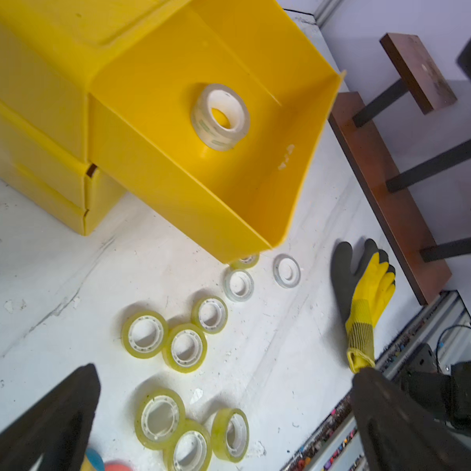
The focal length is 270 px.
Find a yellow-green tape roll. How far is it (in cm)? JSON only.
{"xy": [160, 416], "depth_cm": 28.0}
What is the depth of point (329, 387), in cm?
38.8
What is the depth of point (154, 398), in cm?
26.8
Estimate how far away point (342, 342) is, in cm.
42.5
